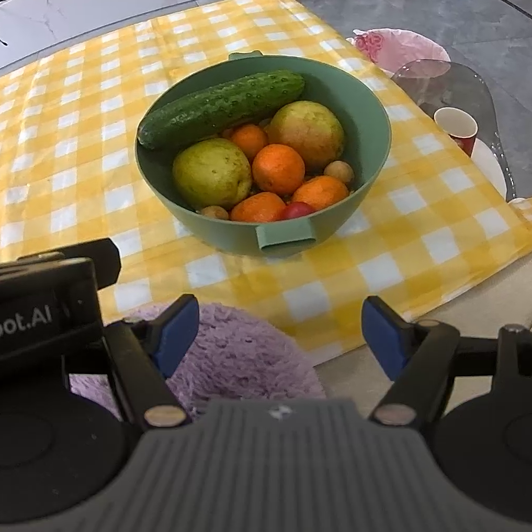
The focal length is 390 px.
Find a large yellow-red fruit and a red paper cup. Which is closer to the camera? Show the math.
Large yellow-red fruit: pixel (308, 127), depth ≈ 31.8 cm
Red paper cup: pixel (460, 125), depth ≈ 59.3 cm
Depths: 31.8 < 59.3
Closer to the camera: large yellow-red fruit
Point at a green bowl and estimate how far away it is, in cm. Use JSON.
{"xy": [332, 88], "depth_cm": 33.9}
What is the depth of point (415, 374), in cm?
6.9
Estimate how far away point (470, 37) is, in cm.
135.9
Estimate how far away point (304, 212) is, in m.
0.28
